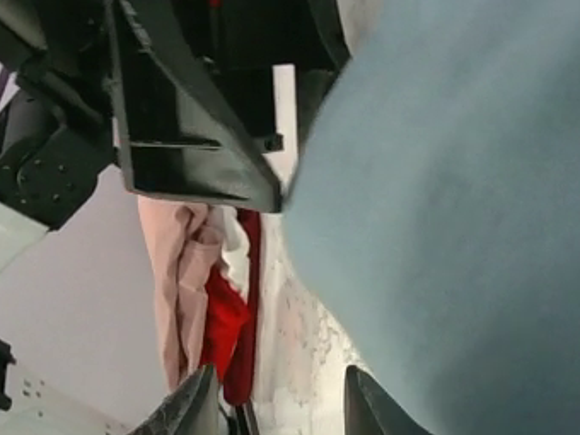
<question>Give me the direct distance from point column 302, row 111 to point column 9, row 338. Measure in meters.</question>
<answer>0.77</answer>
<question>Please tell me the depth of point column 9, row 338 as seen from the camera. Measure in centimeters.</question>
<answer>95</answer>
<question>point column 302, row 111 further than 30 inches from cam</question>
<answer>No.</answer>
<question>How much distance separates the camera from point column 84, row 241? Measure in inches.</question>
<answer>36</answer>
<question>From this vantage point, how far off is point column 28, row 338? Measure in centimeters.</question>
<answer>96</answer>
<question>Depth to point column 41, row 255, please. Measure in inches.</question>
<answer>36</answer>
